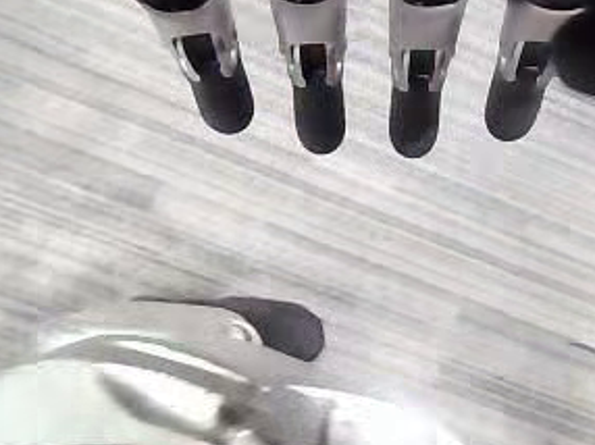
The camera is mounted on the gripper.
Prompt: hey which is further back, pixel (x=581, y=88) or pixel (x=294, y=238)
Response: pixel (x=294, y=238)

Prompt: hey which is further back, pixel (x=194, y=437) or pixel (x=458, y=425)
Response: pixel (x=458, y=425)

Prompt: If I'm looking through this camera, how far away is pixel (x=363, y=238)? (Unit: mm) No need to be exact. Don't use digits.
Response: six hundred ten millimetres

